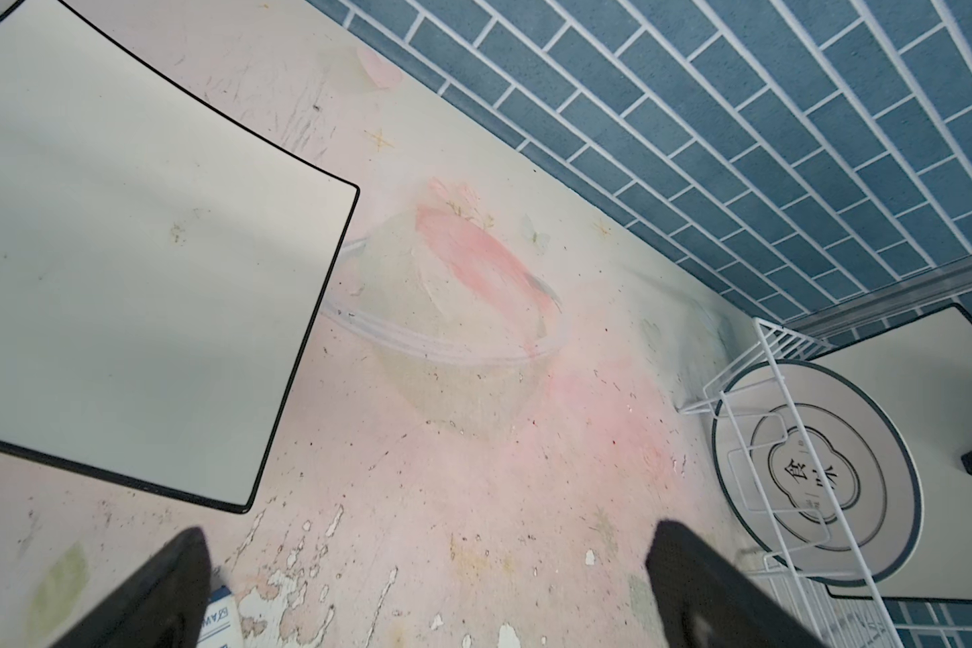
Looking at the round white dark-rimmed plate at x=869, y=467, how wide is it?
16.8 centimeters
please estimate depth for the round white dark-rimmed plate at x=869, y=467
37.1 centimeters
